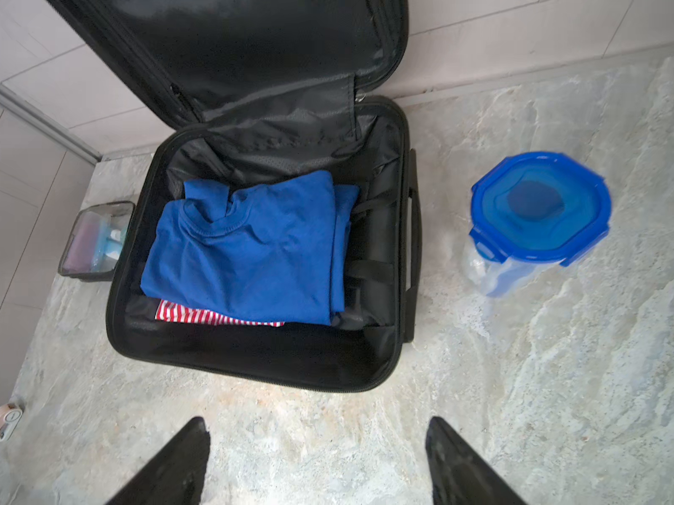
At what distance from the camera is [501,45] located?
44.1 centimetres

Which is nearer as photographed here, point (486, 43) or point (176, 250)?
point (176, 250)

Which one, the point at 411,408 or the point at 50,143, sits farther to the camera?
the point at 50,143

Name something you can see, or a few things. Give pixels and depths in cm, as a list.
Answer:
- blue-lidded container [540, 205]: 24.2 cm

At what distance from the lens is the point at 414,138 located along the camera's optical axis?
1.501 ft

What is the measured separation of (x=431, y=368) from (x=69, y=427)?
24.49 inches

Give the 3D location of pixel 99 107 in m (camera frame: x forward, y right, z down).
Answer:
(0.589, -0.519, -0.297)

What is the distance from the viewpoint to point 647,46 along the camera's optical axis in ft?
1.396

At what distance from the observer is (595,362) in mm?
310

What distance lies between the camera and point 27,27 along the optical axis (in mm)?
446

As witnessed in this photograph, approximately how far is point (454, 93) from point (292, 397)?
484 millimetres

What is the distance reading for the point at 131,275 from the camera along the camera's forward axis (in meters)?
0.367

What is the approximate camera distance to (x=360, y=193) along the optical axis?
395 millimetres

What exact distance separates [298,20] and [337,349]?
14.15 inches

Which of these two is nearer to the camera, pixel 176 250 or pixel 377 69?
pixel 377 69

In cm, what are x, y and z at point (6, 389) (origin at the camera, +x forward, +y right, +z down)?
(53.8, -73.1, 28.1)

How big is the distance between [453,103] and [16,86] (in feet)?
2.801

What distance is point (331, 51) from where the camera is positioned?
352 mm
